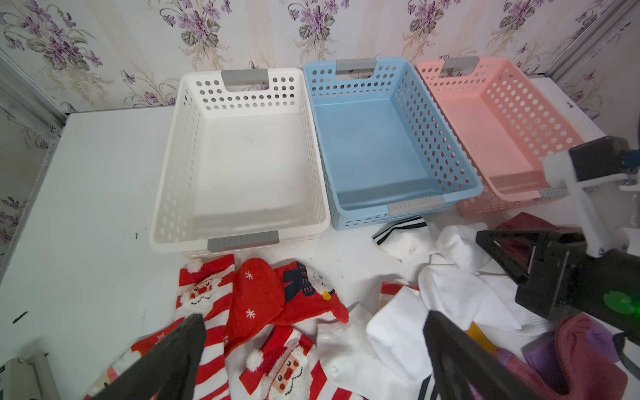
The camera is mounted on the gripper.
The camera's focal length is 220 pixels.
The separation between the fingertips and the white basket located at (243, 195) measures 0.308m.
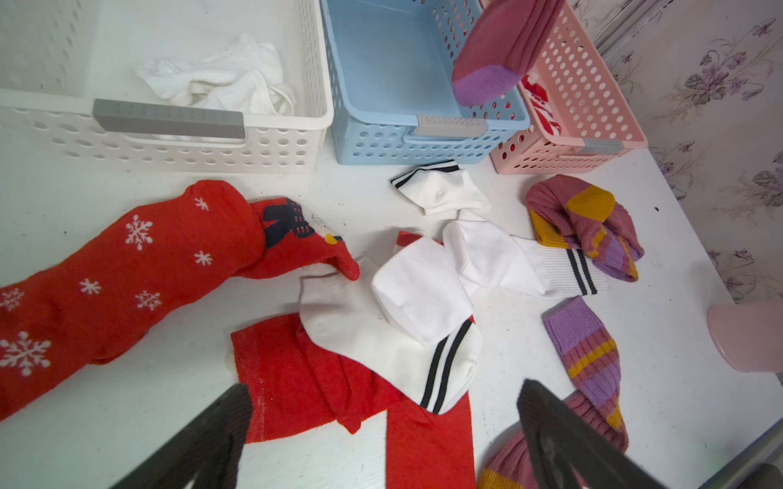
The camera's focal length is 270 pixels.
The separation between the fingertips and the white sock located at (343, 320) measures 0.139m.
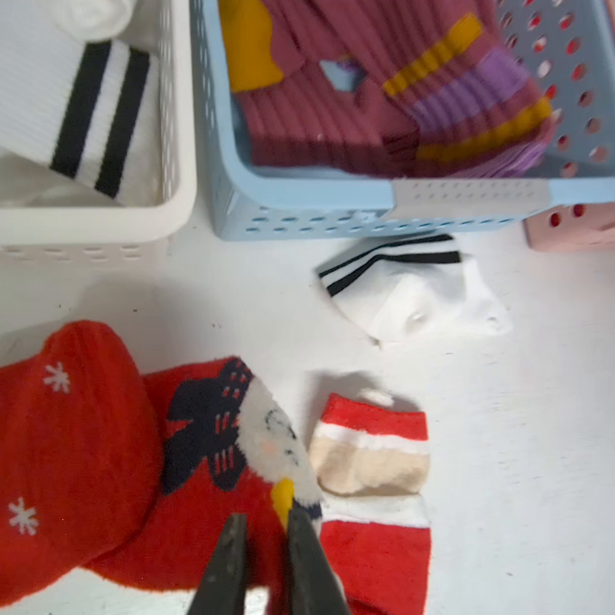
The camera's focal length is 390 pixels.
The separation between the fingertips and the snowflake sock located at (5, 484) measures 0.119m.
